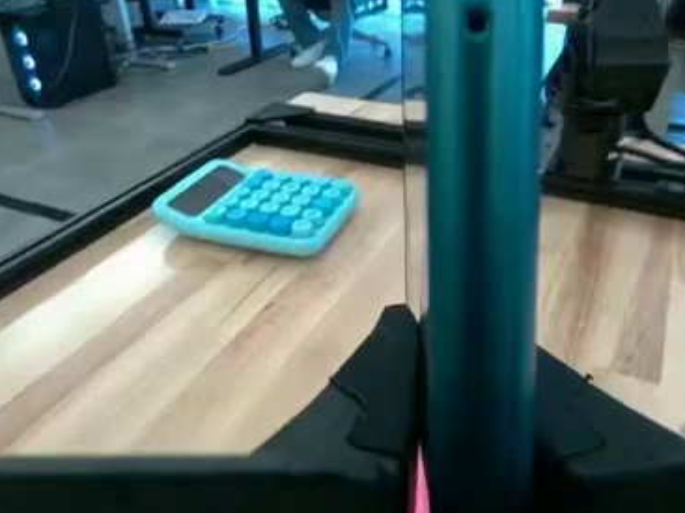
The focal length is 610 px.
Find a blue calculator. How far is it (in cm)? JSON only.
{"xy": [262, 209], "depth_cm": 51.6}
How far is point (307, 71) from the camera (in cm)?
403.5
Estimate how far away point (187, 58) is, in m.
4.37
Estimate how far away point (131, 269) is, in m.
0.49
